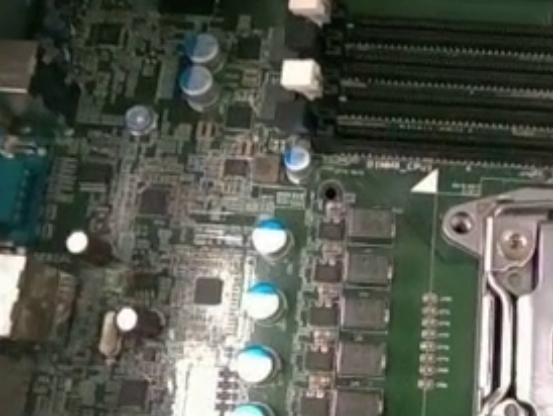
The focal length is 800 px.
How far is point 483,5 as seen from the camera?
202 millimetres

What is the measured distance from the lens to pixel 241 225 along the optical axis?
19.8cm

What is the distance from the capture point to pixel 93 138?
0.687 feet

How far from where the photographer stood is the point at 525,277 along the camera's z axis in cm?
18.1

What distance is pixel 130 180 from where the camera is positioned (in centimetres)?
20.5

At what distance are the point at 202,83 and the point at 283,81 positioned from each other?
0.02 m

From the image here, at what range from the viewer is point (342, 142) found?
196 millimetres

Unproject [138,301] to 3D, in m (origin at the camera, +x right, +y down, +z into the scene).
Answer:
(-0.032, 0.022, 0.198)

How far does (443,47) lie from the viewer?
200 mm

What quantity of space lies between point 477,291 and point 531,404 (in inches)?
1.11

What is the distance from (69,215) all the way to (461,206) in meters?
0.10

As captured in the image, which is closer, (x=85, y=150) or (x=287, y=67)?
(x=287, y=67)

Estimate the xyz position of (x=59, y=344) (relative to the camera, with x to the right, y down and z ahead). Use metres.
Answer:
(-0.049, 0.031, 0.197)

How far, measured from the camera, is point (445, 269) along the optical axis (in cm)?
18.7

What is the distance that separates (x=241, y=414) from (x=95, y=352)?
0.129 ft

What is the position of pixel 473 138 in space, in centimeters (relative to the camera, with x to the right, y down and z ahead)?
(4.8, -1.7, 19.2)

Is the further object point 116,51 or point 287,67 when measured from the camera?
point 116,51

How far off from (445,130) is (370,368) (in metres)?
0.06

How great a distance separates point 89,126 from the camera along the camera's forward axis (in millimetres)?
211
